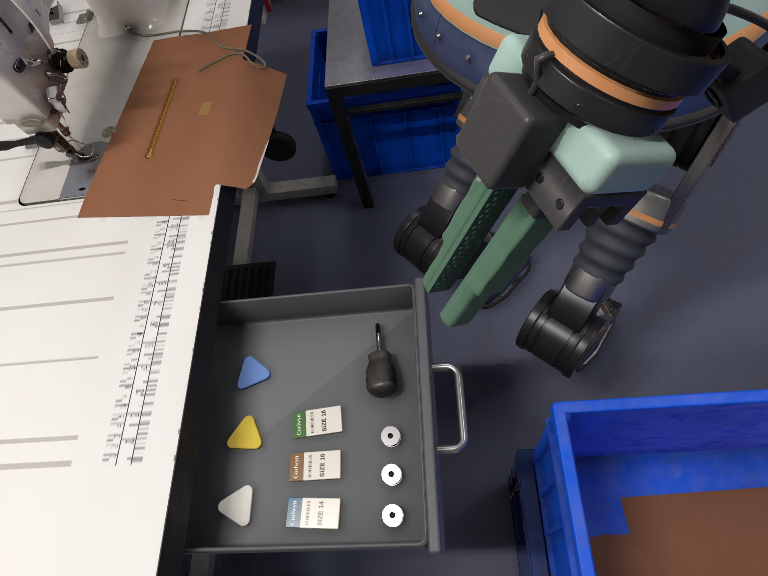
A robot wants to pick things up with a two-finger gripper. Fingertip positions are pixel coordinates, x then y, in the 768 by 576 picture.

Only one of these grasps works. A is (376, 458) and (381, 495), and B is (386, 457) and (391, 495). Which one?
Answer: B

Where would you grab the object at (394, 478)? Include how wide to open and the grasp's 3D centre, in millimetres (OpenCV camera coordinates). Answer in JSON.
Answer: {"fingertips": [[391, 456], [395, 494]], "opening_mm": 38, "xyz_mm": [10, 200, 559]}

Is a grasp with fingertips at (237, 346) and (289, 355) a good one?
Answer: No

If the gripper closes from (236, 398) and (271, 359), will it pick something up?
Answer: Yes

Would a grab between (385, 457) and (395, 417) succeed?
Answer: Yes

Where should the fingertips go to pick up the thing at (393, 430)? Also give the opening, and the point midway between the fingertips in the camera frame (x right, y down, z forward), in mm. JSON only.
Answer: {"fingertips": [[386, 454], [395, 419]], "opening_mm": 39, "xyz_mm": [8, 165, 578]}

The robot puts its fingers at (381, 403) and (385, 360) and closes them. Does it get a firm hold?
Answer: No

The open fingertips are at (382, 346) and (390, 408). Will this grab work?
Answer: Yes

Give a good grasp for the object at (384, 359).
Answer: [[360, 379], [406, 374]]

